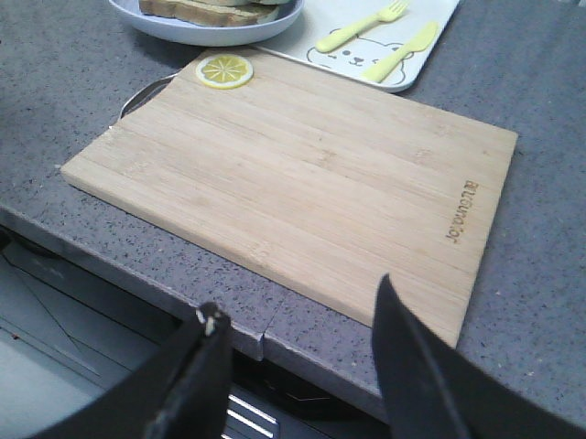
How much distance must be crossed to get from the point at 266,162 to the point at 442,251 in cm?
15.9

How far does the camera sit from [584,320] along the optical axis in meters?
0.319

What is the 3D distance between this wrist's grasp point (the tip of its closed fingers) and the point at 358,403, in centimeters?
21.1

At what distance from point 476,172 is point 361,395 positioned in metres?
0.211

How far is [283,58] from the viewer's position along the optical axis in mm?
487

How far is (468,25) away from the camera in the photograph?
1.914 feet

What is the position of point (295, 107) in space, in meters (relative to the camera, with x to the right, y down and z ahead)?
(0.005, -0.098, 0.434)

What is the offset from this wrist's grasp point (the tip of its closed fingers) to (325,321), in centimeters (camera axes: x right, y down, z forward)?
(2.1, 4.6, 19.5)

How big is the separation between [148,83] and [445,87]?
318mm

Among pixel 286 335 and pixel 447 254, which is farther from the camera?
pixel 447 254

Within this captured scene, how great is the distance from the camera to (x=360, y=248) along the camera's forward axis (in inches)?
13.04

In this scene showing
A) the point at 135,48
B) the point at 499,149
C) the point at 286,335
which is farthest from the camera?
the point at 135,48

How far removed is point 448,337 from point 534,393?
0.205ft

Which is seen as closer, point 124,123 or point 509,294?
point 509,294

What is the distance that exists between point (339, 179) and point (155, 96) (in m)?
0.212

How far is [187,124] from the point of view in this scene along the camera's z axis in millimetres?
411

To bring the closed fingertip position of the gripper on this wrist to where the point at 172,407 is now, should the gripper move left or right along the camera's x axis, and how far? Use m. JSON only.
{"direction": "left", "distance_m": 0.021}

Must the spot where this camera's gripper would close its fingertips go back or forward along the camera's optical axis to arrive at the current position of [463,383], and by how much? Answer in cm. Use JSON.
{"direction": "back", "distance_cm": 4.3}

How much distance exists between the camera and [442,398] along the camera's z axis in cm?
7.1

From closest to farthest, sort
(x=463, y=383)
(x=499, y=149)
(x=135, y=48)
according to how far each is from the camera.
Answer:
(x=463, y=383) < (x=499, y=149) < (x=135, y=48)

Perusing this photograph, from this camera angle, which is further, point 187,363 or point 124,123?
point 124,123

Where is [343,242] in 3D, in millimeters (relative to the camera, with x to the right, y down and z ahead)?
(40, 25, 334)

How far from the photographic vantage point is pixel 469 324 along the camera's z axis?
1.031 ft

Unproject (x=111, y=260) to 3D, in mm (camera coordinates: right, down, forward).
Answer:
(-133, 38, 337)

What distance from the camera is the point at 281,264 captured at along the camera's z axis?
321 millimetres

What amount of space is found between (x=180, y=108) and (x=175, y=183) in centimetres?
9.5

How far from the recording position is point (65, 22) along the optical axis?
546 millimetres
